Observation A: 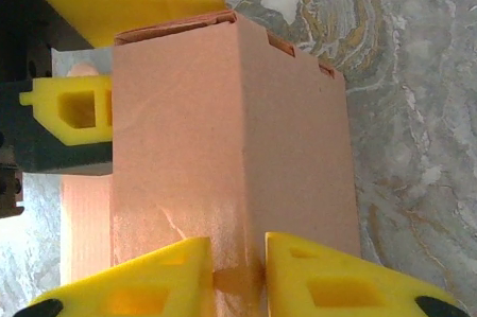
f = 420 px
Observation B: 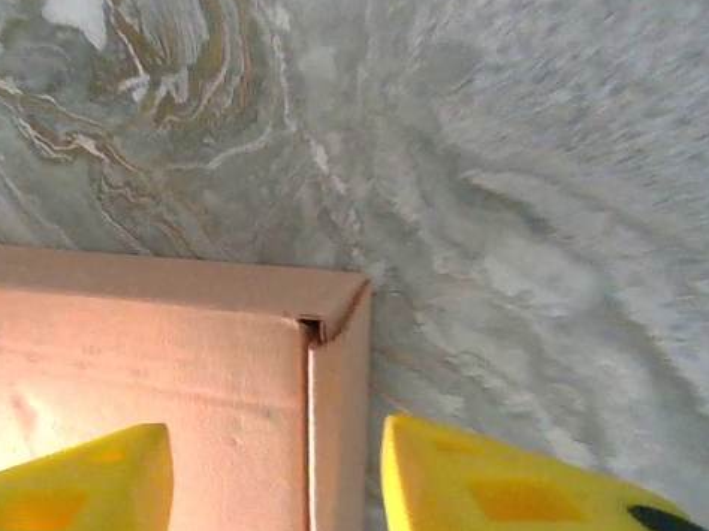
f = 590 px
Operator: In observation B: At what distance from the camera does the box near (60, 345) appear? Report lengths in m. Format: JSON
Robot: {"result_m": 0.127}
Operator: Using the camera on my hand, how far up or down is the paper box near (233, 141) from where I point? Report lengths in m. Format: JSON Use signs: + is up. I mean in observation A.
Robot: {"up_m": 0.022}
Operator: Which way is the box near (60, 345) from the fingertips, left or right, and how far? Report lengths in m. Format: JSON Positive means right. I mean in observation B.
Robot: {"right_m": -0.047}
